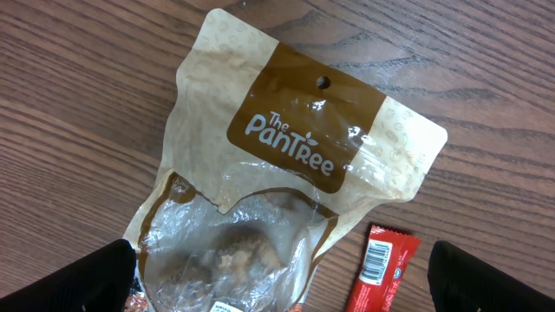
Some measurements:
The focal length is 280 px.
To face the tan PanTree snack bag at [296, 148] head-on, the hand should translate 0.4 in right and 0.3 in up.
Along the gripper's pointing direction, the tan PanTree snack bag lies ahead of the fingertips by 2.7 in.
